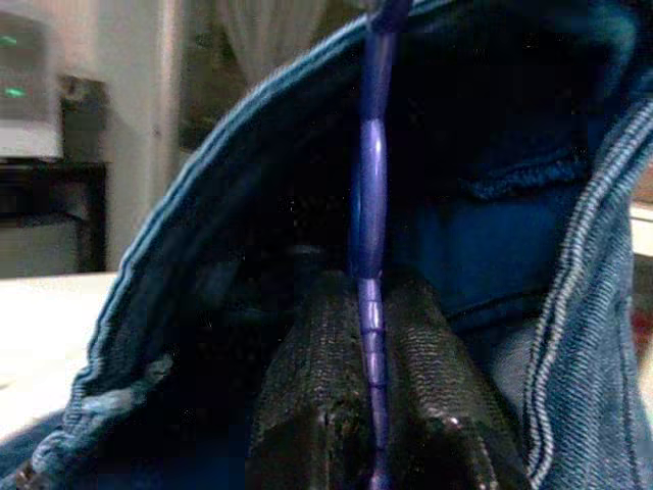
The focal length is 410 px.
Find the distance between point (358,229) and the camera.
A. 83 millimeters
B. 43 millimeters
A. 83 millimeters

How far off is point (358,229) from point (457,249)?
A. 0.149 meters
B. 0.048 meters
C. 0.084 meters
B. 0.048 meters

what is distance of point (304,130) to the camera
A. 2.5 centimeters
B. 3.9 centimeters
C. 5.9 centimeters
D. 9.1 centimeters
D. 9.1 centimeters

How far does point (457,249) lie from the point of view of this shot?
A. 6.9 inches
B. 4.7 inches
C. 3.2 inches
B. 4.7 inches

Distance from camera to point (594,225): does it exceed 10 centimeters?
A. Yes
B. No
B. No

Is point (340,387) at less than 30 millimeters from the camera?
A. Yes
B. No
B. No

